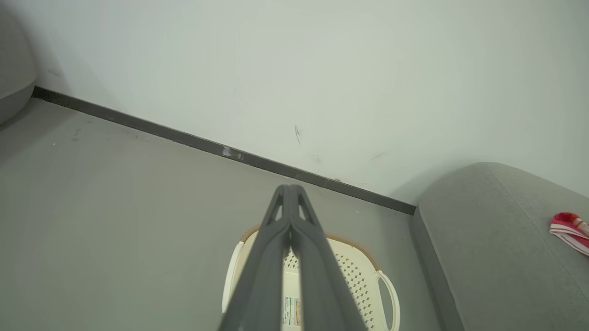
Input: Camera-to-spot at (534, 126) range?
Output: The spot at (534, 126) lies at roughly 55.1 cm from the camera.
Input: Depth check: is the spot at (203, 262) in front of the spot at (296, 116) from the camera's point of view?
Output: yes
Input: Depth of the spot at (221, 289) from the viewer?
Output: The range from the camera to the spot at (221, 289) is 46.2 cm.
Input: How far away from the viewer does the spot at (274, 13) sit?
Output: The distance from the camera to the spot at (274, 13) is 47.6 cm.
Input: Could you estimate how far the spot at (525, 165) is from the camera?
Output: The camera sees the spot at (525, 165) at a depth of 62.7 cm.
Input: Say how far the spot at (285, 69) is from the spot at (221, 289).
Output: Going straight from the spot at (285, 69) to the spot at (221, 289) covers 51.6 cm.
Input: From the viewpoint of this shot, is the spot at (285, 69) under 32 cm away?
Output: no
